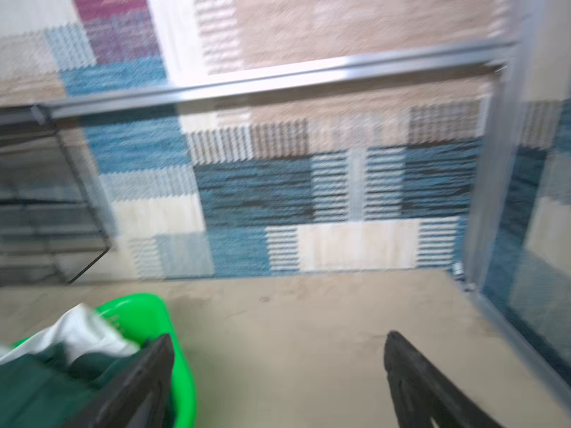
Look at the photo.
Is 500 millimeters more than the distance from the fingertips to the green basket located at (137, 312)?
yes

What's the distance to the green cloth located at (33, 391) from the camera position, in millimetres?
221 millimeters

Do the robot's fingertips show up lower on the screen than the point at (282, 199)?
yes

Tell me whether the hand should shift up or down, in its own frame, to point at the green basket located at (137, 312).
down

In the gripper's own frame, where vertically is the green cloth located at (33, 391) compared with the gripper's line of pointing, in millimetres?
down 151 millimeters

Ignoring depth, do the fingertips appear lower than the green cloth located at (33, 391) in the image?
no

